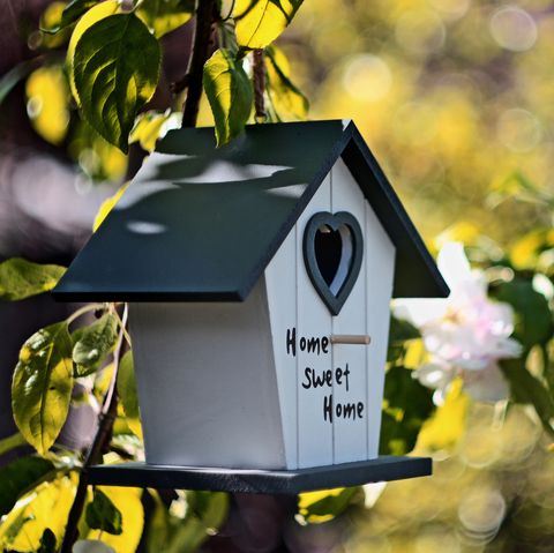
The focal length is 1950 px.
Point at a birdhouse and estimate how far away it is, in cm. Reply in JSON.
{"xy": [259, 294], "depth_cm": 100.0}
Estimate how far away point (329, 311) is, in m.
1.052
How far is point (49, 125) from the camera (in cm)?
135.9
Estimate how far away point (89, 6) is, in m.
1.049
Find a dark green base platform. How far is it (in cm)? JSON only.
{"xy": [260, 477], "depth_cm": 97.0}
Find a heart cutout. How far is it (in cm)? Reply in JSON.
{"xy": [332, 255], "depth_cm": 111.3}
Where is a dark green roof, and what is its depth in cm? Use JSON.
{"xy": [233, 215], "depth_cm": 100.2}
